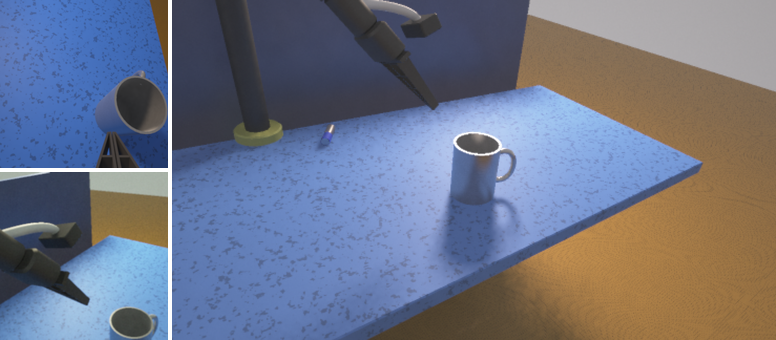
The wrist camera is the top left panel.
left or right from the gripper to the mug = right
